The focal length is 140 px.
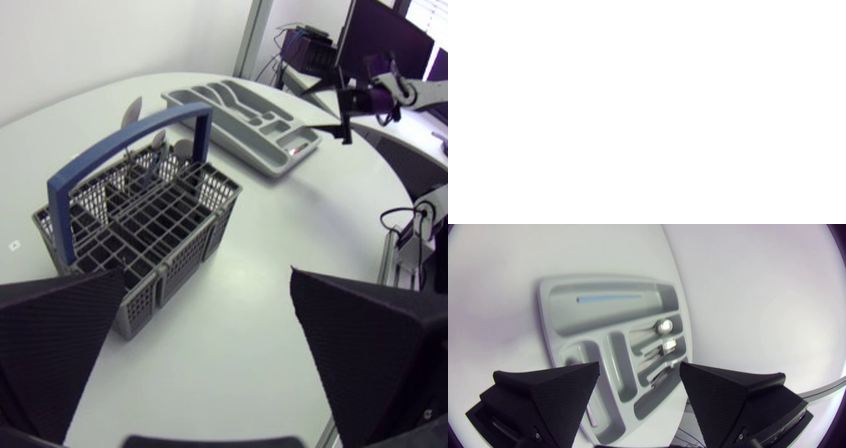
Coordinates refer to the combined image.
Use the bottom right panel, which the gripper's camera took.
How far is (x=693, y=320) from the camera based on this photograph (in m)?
0.673

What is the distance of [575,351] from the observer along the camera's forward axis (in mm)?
197

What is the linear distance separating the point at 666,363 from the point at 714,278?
1.512ft

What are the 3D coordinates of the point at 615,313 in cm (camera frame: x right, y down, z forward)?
(-5.2, -3.1, 27.6)

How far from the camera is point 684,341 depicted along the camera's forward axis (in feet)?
1.349

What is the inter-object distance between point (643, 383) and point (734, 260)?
0.611 meters

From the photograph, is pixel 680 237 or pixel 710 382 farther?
pixel 680 237

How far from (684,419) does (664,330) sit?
2.501 ft

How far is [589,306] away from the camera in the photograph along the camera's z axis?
0.761 feet

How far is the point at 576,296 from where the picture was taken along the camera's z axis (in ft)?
0.688

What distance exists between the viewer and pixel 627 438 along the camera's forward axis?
25.4 cm

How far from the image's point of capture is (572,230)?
0.204 m

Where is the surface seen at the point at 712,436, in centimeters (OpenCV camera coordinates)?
(4.0, 6.1, 5.5)

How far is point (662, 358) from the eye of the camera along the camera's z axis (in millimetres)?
378

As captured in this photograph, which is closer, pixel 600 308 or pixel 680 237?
pixel 600 308

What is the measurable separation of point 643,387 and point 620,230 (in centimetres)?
39.5

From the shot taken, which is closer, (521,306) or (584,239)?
(521,306)

